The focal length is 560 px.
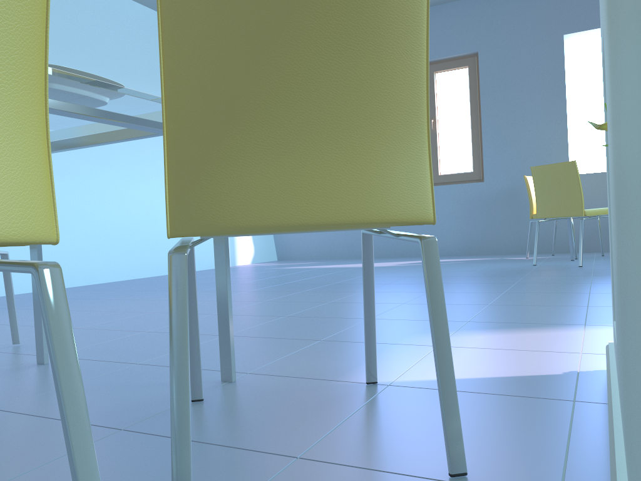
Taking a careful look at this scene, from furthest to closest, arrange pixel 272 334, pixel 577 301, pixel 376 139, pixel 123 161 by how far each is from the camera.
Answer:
1. pixel 123 161
2. pixel 577 301
3. pixel 272 334
4. pixel 376 139

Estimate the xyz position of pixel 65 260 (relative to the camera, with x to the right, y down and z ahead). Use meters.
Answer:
(-1.88, 0.15, 4.09)

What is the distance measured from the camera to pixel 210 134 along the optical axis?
2.30 feet

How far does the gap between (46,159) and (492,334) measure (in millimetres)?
1394

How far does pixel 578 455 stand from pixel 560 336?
844 mm

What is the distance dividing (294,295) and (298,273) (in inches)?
59.2

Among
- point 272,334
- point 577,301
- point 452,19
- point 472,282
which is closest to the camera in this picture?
point 272,334

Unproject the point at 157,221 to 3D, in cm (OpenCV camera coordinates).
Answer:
(-144, -17, 489)

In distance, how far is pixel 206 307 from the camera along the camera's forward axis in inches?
101

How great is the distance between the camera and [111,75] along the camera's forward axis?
466 cm

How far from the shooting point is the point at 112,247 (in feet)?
14.6

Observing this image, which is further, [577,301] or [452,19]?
[452,19]

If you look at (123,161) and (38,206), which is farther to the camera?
(123,161)

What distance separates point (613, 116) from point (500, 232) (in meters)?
5.04

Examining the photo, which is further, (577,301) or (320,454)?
(577,301)

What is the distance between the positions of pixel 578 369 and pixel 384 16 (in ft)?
2.94

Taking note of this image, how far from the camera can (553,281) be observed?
2890 mm

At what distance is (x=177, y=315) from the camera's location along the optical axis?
0.70 metres

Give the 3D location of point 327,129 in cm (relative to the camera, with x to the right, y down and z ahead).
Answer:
(1, -14, 72)

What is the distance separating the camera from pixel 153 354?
62.4 inches

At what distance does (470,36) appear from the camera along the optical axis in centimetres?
539

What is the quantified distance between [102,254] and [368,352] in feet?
12.1

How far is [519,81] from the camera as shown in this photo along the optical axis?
5207 millimetres
